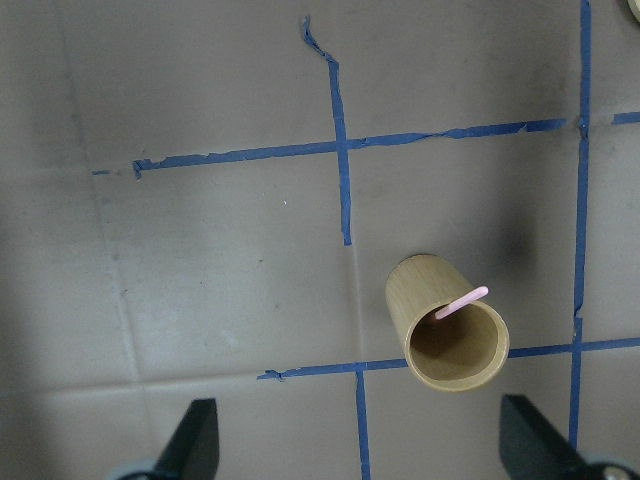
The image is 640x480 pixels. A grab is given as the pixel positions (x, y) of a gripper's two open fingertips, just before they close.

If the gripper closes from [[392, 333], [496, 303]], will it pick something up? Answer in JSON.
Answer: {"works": true}

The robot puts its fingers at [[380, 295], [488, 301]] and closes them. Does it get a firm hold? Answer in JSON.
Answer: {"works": false, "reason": "finger_hits_object"}

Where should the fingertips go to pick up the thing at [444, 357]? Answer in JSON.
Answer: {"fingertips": [[400, 355], [494, 303]]}

